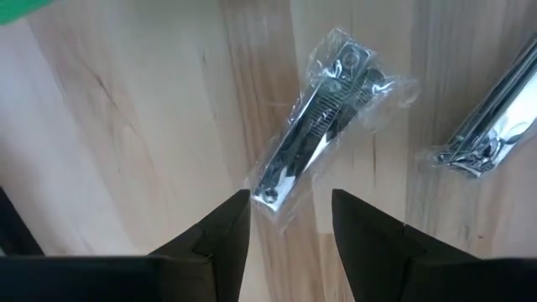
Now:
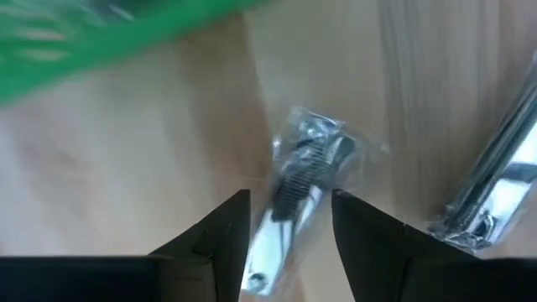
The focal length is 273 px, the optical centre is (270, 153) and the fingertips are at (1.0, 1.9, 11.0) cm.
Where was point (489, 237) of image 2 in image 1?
[495, 158]
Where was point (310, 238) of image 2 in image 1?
[328, 161]
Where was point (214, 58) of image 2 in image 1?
out of view
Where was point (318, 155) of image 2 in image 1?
[348, 79]
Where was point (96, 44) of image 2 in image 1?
out of view
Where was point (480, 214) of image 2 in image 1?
[487, 138]
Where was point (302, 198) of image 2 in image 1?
[325, 124]
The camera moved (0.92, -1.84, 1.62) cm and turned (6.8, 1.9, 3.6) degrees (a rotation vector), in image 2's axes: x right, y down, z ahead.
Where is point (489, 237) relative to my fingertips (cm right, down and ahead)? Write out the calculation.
Same point in image 1: (495, 158)
Lens distortion: small
Without the rotation = (495, 158) rotated by (-6.8, -1.9, -3.6) degrees = (482, 176)
Parallax in y = 176 - 237 = -61 px
Pixels from centre = 176 - 153 = 23 px
Depth = (focal length * move down - pixels from centre * move ahead) / parallax = (273 * (-1.84) - 23 * 1.62) / (-61) = (-502.32 - 37.26) / (-61) = -539.58 / (-61) = 8.8 cm
Right of the camera = (x - centre x) * depth / focal length = (489 - 270) * 8.8 / 273 = 7.1 cm
Down from the camera = (y - centre y) * depth / focal length = (237 - 153) * 8.8 / 273 = 2.7 cm
Offset = (right, down, depth) - fingertips = (7.1, 2.7, 8.8) - (1.0, 1.9, 11.0) = (6.1, 0.8, -2.2) cm
Between the fingers? no
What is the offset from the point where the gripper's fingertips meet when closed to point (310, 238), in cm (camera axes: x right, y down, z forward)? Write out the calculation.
Same point in image 1: (328, 161)
Lens distortion: small
Without the rotation = (328, 161) rotated by (-6.8, -1.9, -3.6) degrees = (321, 190)
Parallax in y = 190 - 238 = -48 px
Pixels from centre = 190 - 153 = 37 px
Depth = (focal length * move down - pixels from centre * move ahead) / parallax = (273 * (-1.84) - 37 * 1.62) / (-48) = (-502.32 - 59.94) / (-48) = -562.26 / (-48) = 11.7 cm
Right of the camera = (x - centre x) * depth / focal length = (310 - 270) * 11.7 / 273 = 1.7 cm
Down from the camera = (y - centre y) * depth / focal length = (238 - 153) * 11.7 / 273 = 3.6 cm
Offset = (right, down, depth) - fingertips = (1.7, 3.6, 11.7) - (1.0, 1.9, 11.0) = (0.7, 1.7, 0.7) cm
Between the fingers? no
